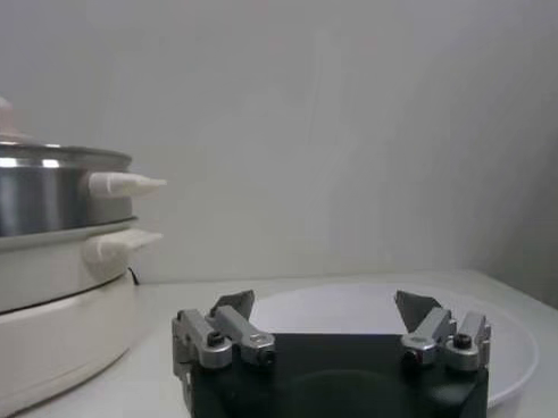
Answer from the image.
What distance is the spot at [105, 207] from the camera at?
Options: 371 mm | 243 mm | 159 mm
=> 371 mm
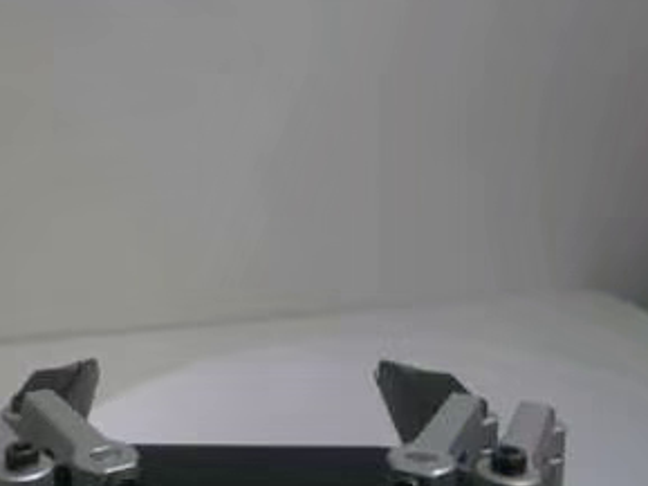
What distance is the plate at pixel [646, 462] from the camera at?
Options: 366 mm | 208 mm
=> 366 mm
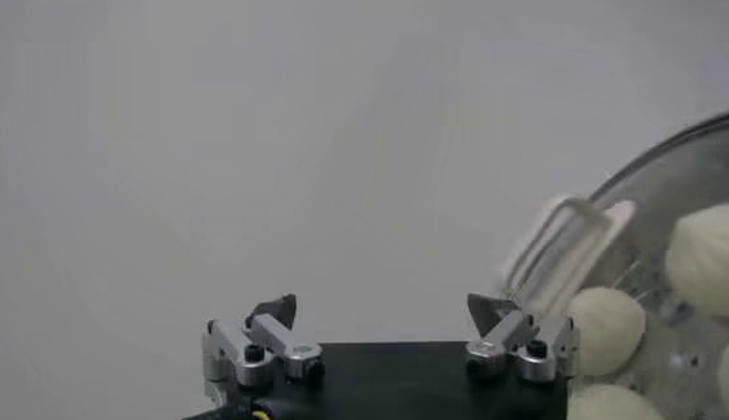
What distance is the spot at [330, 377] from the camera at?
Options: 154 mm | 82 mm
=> 154 mm
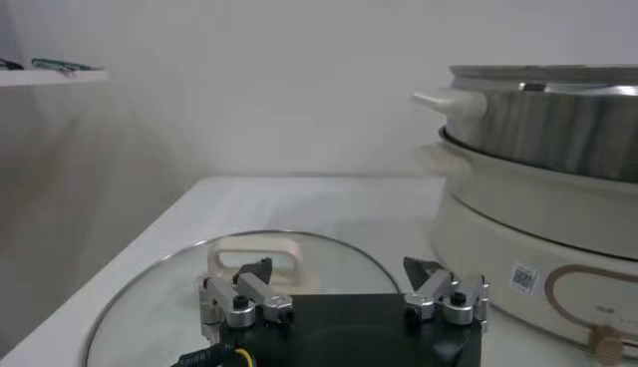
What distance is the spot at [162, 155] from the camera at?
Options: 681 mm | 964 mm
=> 681 mm
